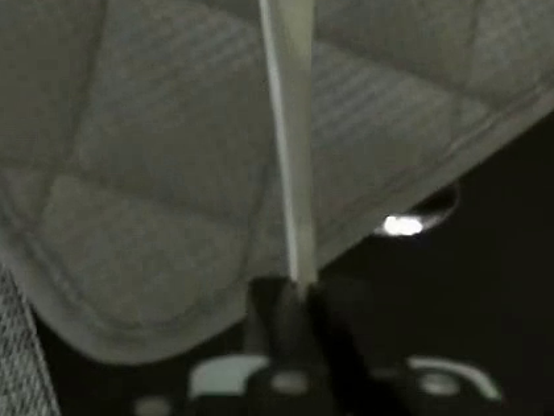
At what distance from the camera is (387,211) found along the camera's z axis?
27.4 centimetres

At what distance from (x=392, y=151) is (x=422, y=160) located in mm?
10

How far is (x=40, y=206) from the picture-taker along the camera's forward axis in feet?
0.760

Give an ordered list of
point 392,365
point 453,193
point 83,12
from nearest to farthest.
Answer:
point 392,365, point 83,12, point 453,193

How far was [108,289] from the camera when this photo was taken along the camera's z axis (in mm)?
236

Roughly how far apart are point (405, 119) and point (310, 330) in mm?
136

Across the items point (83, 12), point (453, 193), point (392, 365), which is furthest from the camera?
point (453, 193)

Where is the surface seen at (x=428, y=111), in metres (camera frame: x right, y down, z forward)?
(0.041, -0.027, 0.280)

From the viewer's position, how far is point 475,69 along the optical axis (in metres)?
0.288

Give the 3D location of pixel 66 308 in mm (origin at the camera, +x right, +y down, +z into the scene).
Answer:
(-51, 24, 231)

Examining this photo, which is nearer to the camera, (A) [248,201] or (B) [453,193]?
(A) [248,201]

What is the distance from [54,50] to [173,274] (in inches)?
2.49

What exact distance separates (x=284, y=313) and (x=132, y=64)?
109 mm

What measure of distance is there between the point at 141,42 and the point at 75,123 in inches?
1.06

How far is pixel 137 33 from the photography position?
0.244m

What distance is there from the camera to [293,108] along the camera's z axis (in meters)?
0.184

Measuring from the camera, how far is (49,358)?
13.30 inches

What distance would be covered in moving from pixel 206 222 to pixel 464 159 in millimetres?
81

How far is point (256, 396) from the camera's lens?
0.410ft

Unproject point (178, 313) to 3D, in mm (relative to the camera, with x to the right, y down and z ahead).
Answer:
(-25, 27, 244)

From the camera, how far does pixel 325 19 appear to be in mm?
266

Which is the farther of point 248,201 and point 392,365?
point 248,201
